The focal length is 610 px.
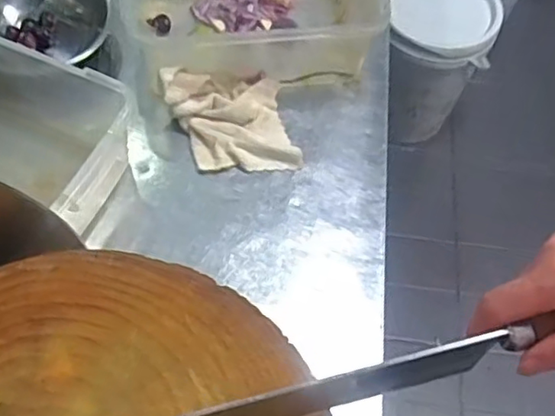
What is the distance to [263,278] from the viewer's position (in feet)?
2.19

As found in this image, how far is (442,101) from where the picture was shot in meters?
1.64

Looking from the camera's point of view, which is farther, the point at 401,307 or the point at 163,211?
the point at 401,307

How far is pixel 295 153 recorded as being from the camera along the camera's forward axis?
2.465 feet

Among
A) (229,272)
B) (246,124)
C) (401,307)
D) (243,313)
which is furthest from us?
(401,307)

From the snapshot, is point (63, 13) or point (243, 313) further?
point (63, 13)

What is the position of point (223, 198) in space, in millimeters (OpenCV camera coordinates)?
(-65, -7, 719)

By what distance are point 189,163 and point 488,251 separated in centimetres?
103.4

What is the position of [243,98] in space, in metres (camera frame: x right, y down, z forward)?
(-0.042, -0.128, 0.763)

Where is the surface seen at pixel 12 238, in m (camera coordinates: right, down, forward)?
(-0.247, 0.030, 0.554)

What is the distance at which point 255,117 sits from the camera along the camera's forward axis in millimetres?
762

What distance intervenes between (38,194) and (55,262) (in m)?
0.22

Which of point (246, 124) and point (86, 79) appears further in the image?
point (246, 124)

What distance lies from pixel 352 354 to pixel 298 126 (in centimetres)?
29.6

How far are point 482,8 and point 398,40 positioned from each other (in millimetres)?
235

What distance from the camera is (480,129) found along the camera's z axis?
7.339ft

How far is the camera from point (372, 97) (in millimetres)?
823

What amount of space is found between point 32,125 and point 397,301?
3.282 ft

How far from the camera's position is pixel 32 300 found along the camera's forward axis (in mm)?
497

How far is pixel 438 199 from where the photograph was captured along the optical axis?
1777 millimetres

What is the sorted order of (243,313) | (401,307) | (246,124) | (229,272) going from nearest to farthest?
1. (243,313)
2. (229,272)
3. (246,124)
4. (401,307)

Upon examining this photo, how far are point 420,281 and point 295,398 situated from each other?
1.09m

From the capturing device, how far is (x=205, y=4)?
875mm
